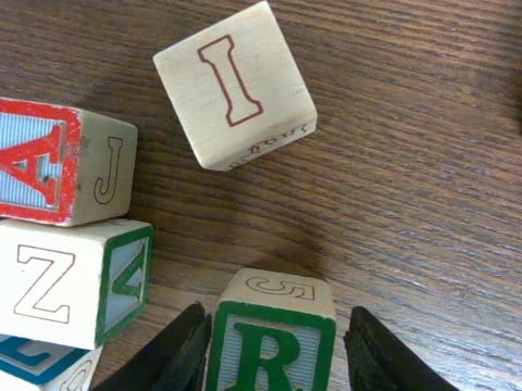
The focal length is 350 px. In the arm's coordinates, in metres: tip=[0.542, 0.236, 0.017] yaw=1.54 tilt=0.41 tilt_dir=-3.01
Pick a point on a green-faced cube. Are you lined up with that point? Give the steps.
Green-faced cube: pixel (274, 327)
Going straight down, the gripper lands at: (274, 323)
Gap right in the image ≈ 0.001 m
Gap up in the image ≈ 0.004 m
Image right, in the arm's axes = (cos(yaw), sin(yaw)) = (cos(1.54), sin(1.54)) = (0.031, 1.000)
Image up, in the arm's axes = (-sin(yaw), cos(yaw)) = (-1.000, 0.031)
Move = gap right × image right + gap up × image up = 0.001 × (0.031, 1.000) + 0.004 × (-1.000, 0.031) = (-0.004, 0.001) m
Target = tip + move = (0.542, 0.236) + (-0.004, 0.001) = (0.538, 0.237) m
Length of the move = √((-0.004)² + 0.001²) = 0.004 m
Lined up (within 0.02 m)? 0.004 < 0.02, so yes
